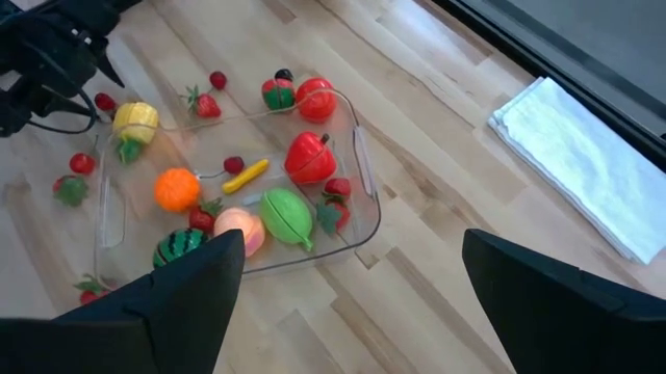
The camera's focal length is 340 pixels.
Question: Turn this photo 90° to the right: does the leafy strawberry at <334, 214> end up below or above the striped watermelon?
Answer: below

Question: If the robot clears objects from right to left in the image, which does it pick first, the leafy strawberry at <334, 214> or the striped watermelon?
Answer: the leafy strawberry

